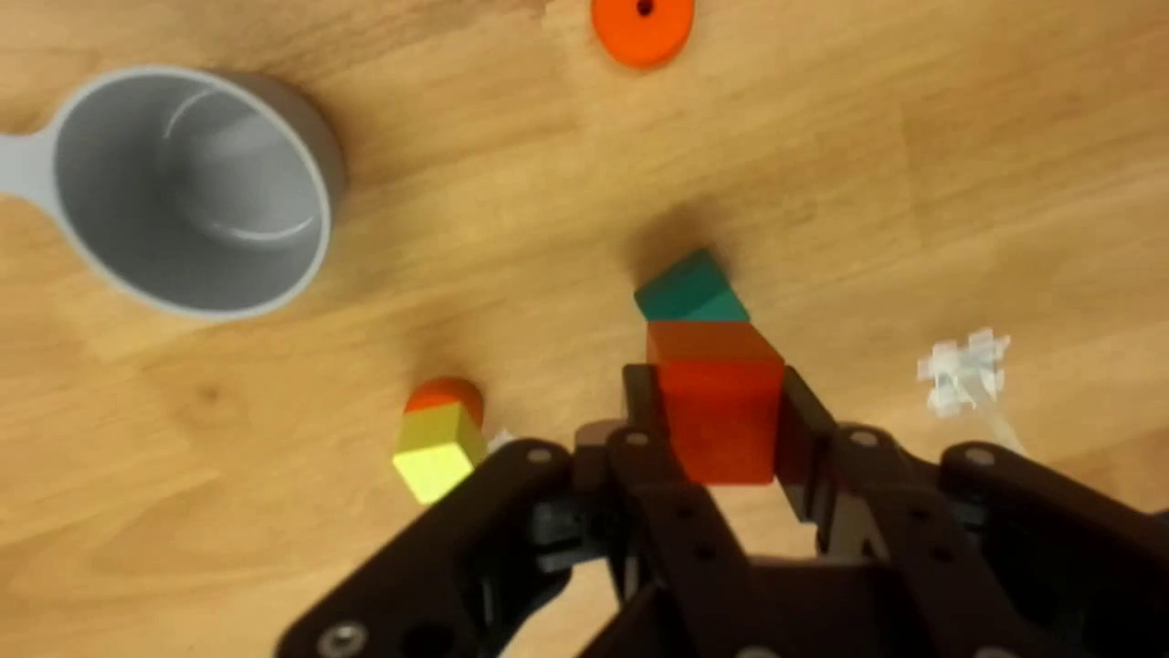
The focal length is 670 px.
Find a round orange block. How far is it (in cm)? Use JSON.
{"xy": [440, 391], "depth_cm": 31.3}
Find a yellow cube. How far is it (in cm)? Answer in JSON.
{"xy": [440, 451], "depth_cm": 28.0}
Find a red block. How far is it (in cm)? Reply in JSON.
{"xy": [720, 366], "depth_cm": 15.2}
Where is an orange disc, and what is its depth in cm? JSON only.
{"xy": [643, 26], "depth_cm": 24.5}
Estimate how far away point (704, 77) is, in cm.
27.4
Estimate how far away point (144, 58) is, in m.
0.252
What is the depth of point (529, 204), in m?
0.292
